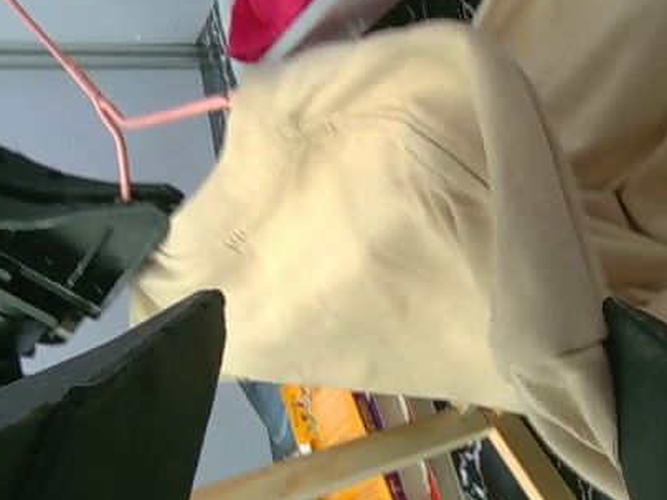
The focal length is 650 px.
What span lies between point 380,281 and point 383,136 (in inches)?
2.52

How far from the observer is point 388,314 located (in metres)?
0.252

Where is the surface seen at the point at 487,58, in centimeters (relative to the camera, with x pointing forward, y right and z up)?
(14.2, 3.5, 4.3)

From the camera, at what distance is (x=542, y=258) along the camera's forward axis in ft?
0.424

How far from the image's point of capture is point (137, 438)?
0.109m

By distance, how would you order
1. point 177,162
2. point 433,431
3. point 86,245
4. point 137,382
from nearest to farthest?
point 137,382
point 86,245
point 433,431
point 177,162

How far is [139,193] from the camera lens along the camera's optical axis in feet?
1.145

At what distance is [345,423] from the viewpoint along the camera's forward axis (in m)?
0.583

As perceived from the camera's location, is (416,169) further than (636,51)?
No

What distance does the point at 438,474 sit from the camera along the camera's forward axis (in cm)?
52.9

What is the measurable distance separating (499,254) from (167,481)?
0.077 m

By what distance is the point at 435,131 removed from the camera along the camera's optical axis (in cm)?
16.9

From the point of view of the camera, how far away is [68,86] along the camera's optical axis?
0.970m

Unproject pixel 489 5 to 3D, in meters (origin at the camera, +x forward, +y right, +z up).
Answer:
(0.348, 0.087, 0.137)

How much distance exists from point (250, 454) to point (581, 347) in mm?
908

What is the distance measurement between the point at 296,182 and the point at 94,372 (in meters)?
0.142

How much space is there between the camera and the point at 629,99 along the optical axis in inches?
10.67

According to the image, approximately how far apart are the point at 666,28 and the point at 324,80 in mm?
160

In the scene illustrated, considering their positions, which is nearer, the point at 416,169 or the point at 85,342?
the point at 416,169

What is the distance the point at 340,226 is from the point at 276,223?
0.041m

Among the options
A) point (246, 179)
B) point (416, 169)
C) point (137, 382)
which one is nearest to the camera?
point (137, 382)

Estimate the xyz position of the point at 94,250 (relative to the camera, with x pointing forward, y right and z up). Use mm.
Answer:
(365, -127, 0)
